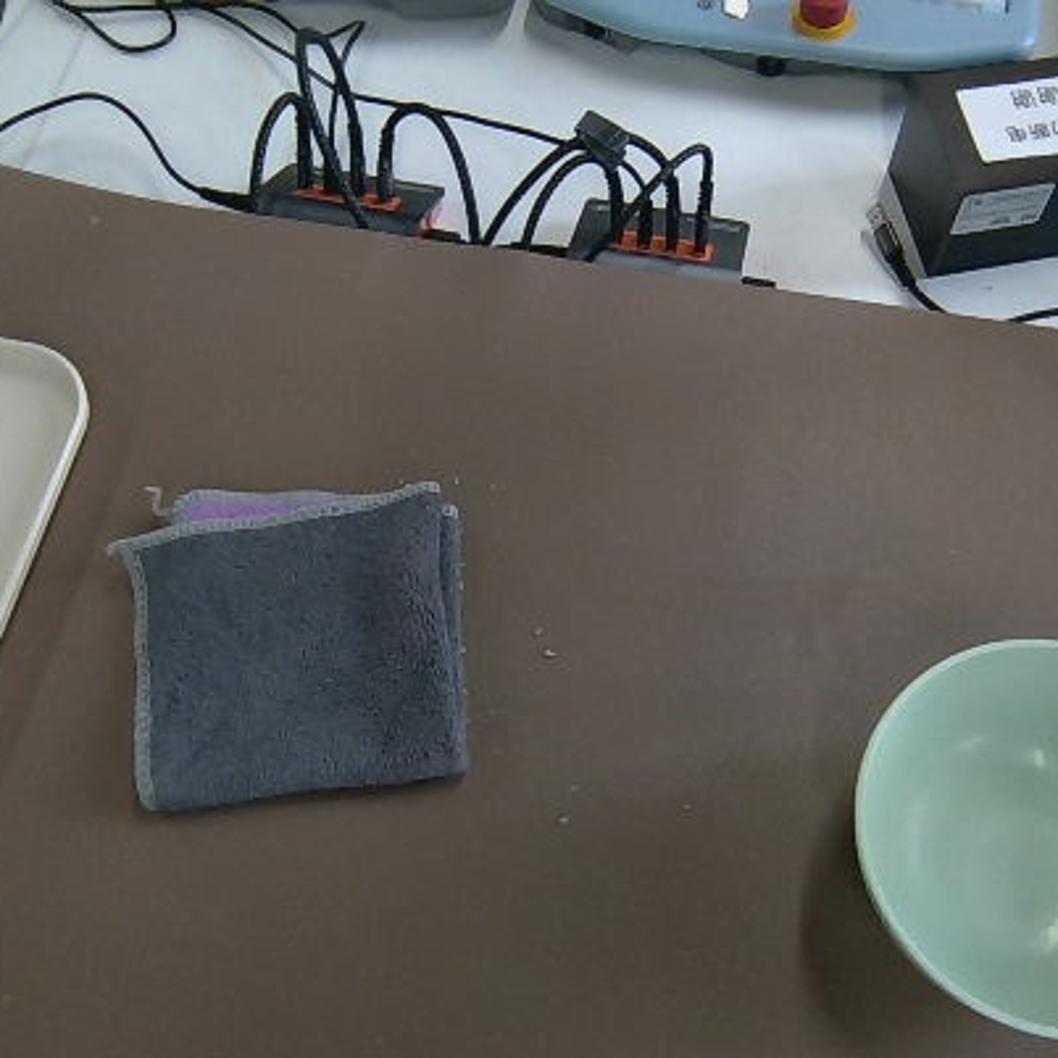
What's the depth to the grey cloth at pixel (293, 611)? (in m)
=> 0.480 meters
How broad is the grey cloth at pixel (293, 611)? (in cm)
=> 12.6 centimeters
